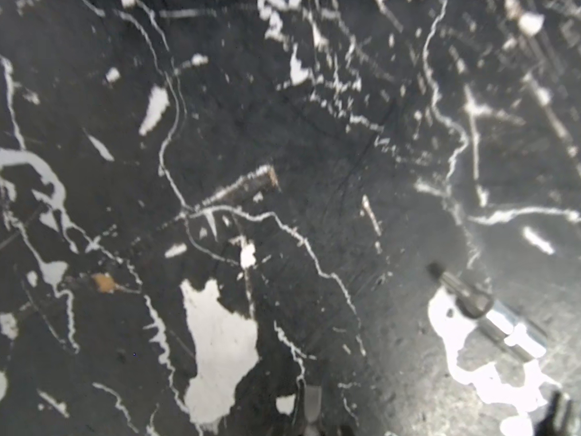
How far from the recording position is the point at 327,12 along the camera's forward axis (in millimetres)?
125

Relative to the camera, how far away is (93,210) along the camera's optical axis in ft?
0.414

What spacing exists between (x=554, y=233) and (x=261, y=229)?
9.0 cm

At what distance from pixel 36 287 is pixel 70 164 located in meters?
0.038

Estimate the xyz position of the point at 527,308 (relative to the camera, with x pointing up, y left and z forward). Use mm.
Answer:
(-26, -72, 112)

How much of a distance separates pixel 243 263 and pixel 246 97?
49 millimetres

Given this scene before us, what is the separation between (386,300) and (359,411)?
0.032 metres

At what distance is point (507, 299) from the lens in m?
0.113

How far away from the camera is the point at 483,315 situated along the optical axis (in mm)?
113

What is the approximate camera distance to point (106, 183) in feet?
0.415

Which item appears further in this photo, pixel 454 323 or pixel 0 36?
pixel 0 36

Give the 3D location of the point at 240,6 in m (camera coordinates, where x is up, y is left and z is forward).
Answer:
(0.064, 0.016, 0.128)

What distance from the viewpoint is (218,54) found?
0.127 metres

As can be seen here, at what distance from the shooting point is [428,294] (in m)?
0.115

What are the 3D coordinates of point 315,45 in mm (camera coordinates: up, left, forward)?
(51, -8, 124)

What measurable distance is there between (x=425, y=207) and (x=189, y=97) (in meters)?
0.081

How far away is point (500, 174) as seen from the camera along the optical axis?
116mm

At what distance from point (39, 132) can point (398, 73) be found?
116 mm

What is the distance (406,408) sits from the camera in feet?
0.370
